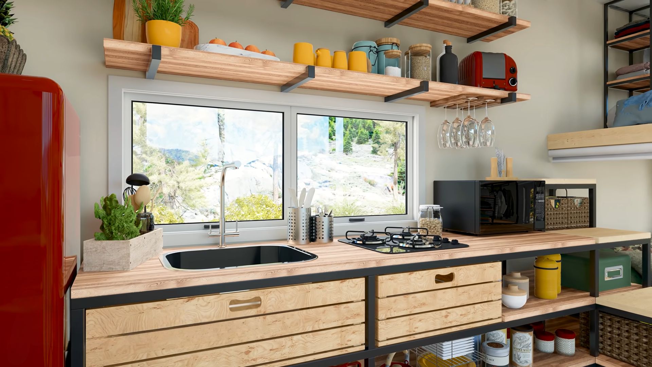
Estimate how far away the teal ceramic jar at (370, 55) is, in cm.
236.5
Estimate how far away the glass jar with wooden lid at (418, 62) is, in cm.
243.9
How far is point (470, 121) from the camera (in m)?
2.391
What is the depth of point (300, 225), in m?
2.094
